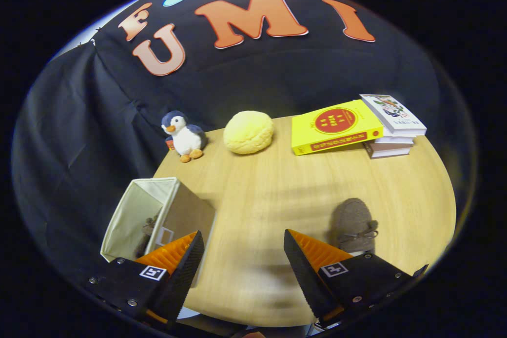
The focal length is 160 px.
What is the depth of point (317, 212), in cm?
31.5
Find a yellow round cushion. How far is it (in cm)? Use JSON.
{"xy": [248, 131], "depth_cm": 45.4}
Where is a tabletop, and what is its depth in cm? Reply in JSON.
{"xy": [267, 191], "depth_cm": 40.2}
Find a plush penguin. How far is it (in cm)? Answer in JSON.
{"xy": [182, 135], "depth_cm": 57.1}
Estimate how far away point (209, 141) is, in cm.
67.5
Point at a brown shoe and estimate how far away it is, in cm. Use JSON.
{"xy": [354, 223], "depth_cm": 21.3}
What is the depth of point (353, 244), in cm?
18.7
